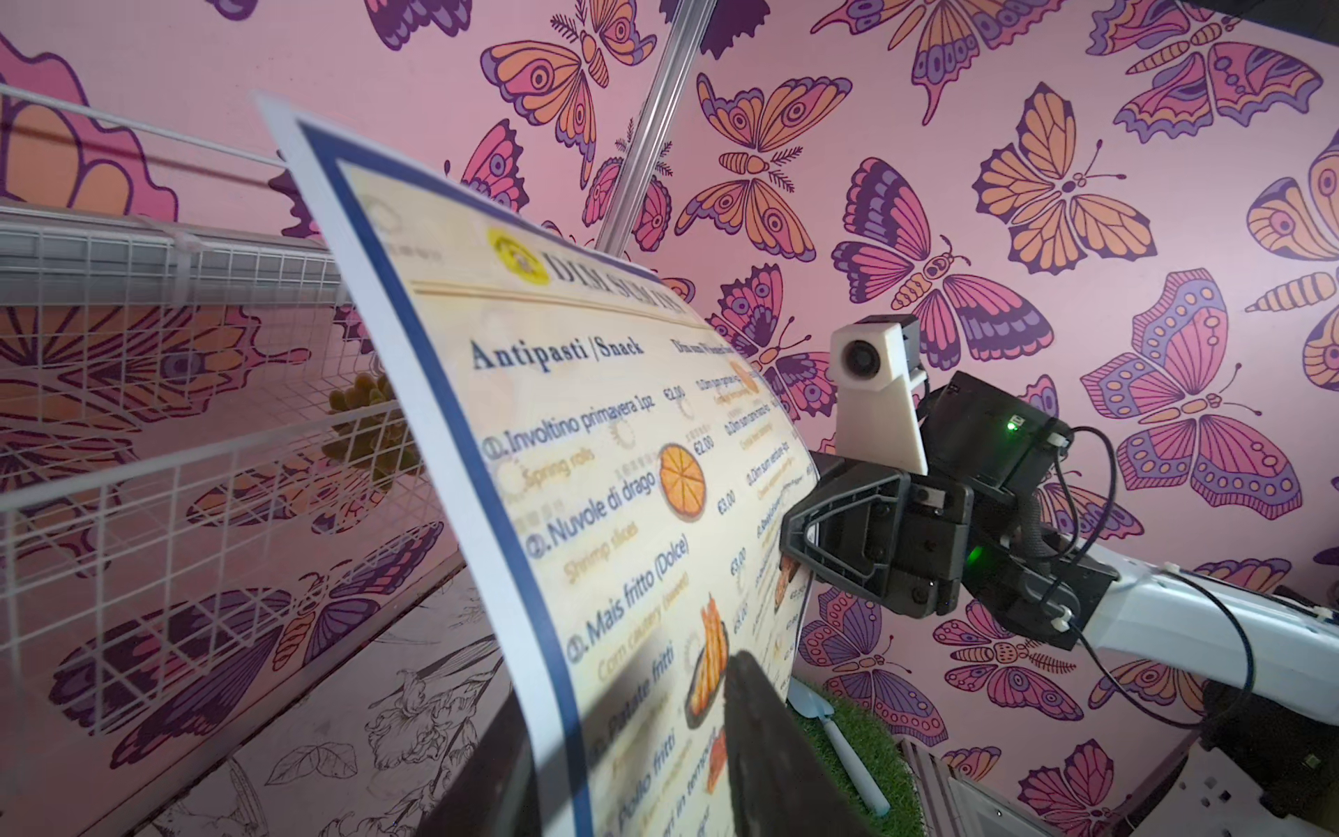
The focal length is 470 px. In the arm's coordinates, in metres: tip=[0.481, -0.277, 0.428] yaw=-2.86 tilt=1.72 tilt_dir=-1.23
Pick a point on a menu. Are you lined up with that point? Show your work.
Menu: pixel (611, 446)
Spot straight below the gripper: (648, 676)
Error right in the image ≈ -0.022 m
Error up in the image ≈ 0.022 m
Image right, in the arm's axes = (cos(yaw), sin(yaw)) = (cos(-2.86), sin(-2.86)) = (-0.961, -0.278)
Image up, in the arm's axes = (-sin(yaw), cos(yaw)) = (0.278, -0.961)
Move = error right * image right + error up * image up = -0.022 * (-0.961, -0.278) + 0.022 * (0.278, -0.961) = (0.027, -0.015) m
New position = tip + move = (0.481, -0.277) + (0.027, -0.015) = (0.508, -0.292) m
Length of the move = sqrt(0.027^2 + (-0.015)^2) = 0.031 m
Lined up (within 0.02 m)? 0.031 >= 0.02, so no
